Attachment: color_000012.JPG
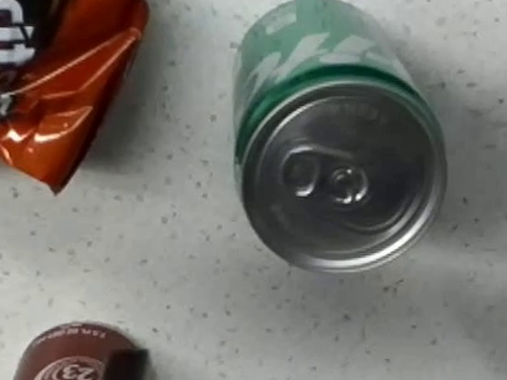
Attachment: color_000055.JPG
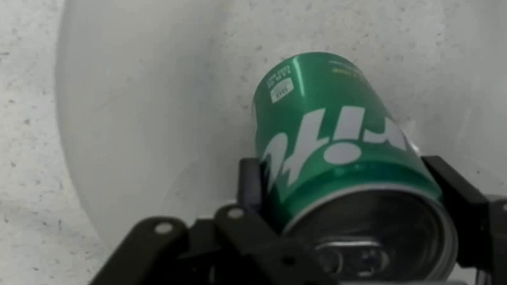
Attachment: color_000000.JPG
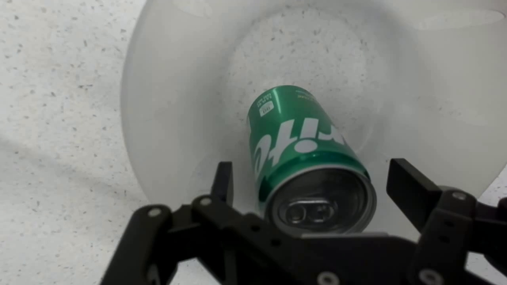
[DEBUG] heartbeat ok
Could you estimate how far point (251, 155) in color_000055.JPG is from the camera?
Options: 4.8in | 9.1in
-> 9.1in
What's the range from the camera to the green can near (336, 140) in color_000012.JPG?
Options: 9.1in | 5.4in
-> 9.1in
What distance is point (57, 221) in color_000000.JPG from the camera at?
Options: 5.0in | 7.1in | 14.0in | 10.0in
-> 10.0in
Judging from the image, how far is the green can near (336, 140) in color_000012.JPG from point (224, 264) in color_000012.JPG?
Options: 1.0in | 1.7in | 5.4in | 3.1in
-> 5.4in
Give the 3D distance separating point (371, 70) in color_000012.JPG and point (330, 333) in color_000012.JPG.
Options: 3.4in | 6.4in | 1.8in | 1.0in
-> 6.4in
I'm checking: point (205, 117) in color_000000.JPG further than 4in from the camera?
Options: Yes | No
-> Yes
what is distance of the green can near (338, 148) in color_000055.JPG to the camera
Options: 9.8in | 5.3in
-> 5.3in
